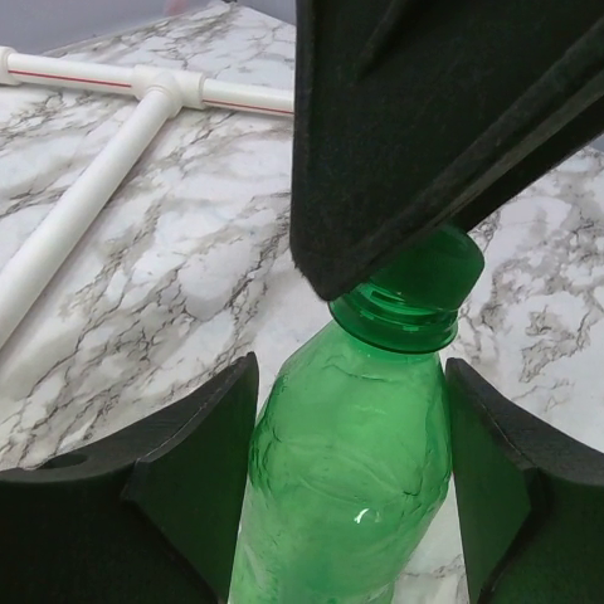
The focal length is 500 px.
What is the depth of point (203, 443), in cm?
9.6
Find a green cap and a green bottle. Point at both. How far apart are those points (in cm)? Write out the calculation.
Green cap: at (402, 311), depth ≈ 10.8 cm
Green bottle: at (351, 447), depth ≈ 11.8 cm
Gap in the image plane ≈ 3.5 cm
Depth gap = 11.8 - 10.8 = 1.0 cm
Straight-line distance = sqrt(gap in the image plane^2 + depth gap^2) = sqrt(3.5^2 + 1.0^2) = 3.6 cm
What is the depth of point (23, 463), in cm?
25.2
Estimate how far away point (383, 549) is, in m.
0.13
